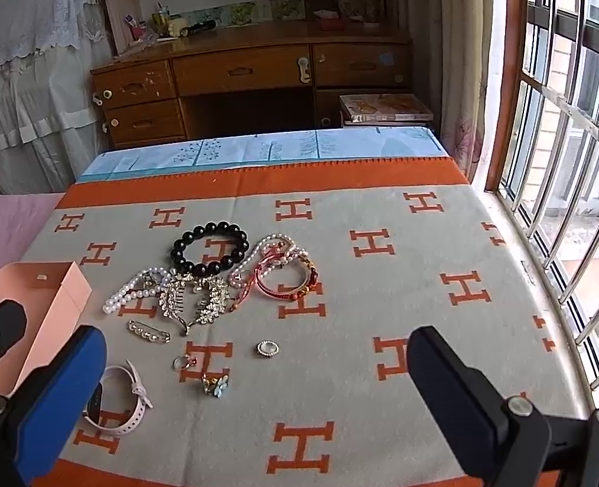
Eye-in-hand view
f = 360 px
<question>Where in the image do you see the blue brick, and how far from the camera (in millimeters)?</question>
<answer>No blue brick in view, so I can't say.</answer>
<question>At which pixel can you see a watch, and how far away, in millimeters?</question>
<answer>[120, 402], 274 millimeters</answer>
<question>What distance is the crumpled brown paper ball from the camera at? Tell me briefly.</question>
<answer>I can't see the crumpled brown paper ball here.</answer>
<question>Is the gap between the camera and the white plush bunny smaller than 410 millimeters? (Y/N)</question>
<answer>No white plush bunny in view, so I can't say.</answer>
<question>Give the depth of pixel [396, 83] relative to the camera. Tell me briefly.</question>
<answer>The camera sees pixel [396, 83] at a depth of 1125 millimeters.</answer>
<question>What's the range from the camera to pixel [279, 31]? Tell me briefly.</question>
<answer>From where the picture was taken, pixel [279, 31] is about 1191 millimeters away.</answer>
